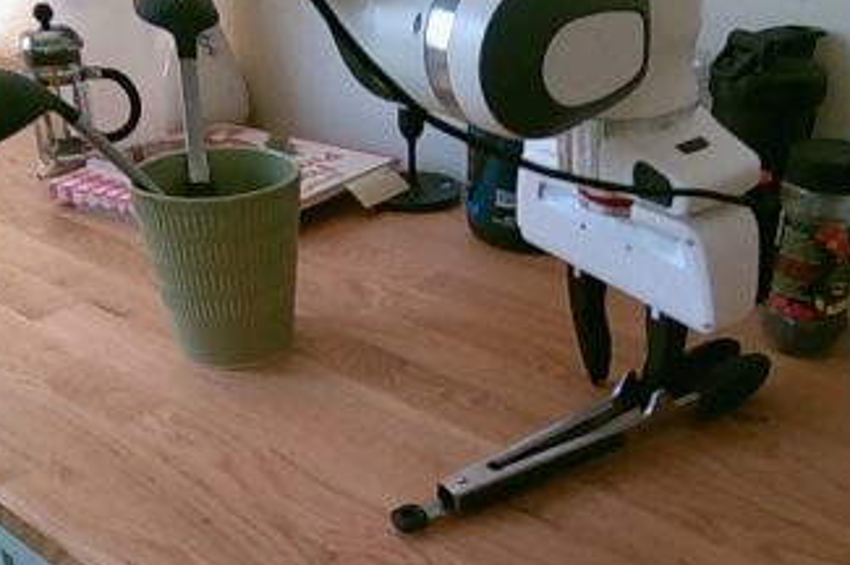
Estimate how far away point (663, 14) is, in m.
0.568
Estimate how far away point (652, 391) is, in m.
0.709
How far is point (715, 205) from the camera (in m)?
0.592
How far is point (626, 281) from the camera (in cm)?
67.5
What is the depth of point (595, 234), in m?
0.684
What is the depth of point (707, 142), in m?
0.608
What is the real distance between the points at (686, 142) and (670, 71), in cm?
4.1
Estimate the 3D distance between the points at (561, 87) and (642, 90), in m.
0.082
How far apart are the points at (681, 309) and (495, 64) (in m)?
0.204
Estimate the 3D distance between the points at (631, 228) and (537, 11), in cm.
18.2
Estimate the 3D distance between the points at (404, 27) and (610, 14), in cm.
11.2
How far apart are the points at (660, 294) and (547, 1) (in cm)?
20.9
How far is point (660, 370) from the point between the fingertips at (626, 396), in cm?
6.2
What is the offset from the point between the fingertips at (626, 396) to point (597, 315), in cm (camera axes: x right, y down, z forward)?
-2.3, -5.8, -1.3
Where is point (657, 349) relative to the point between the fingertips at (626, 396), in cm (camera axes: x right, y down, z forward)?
1.0, -3.0, -6.9
